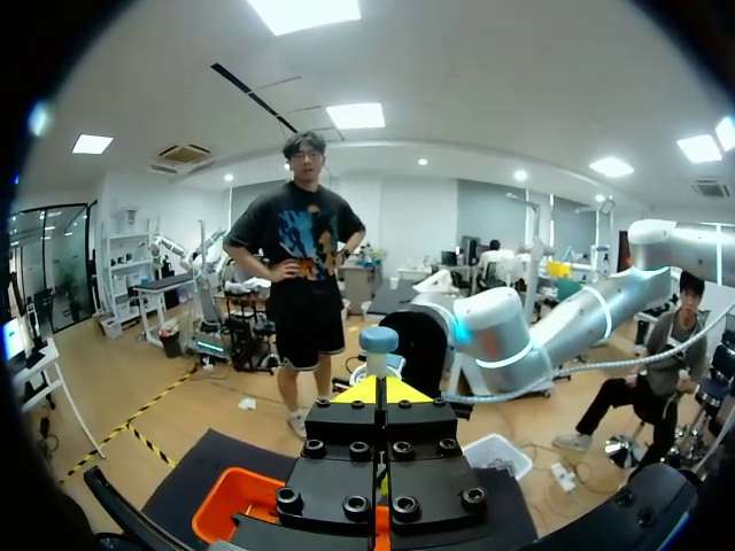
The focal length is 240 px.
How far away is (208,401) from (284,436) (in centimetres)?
74.9

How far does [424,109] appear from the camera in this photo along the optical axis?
6.832ft

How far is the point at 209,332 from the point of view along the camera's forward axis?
1989 millimetres

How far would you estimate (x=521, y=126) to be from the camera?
199.5 cm

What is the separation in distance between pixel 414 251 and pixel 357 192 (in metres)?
1.659

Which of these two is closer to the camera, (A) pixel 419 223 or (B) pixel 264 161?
(B) pixel 264 161

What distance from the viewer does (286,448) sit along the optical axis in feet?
3.802

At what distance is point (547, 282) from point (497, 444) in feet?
13.215

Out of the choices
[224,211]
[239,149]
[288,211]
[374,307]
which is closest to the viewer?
[288,211]

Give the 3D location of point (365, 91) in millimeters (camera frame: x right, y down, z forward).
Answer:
(-126, -1855, 1752)

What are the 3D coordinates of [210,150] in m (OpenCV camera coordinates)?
(-2.550, -2.070, 2.603)

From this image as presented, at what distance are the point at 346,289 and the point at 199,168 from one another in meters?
3.461

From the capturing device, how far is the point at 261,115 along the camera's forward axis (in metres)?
1.981

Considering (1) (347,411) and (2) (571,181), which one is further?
(2) (571,181)

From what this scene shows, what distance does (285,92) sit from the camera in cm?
162.0

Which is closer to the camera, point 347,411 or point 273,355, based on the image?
point 347,411

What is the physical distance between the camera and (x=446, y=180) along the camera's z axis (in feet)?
15.027

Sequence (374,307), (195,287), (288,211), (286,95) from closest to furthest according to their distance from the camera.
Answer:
(288,211) < (374,307) < (286,95) < (195,287)

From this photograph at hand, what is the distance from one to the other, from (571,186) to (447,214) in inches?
108.36

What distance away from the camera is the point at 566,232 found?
4.474 meters

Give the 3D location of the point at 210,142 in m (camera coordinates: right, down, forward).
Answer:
(-2.331, -2.003, 2.325)

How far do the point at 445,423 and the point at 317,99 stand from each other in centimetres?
269.6

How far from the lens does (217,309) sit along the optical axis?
2237mm
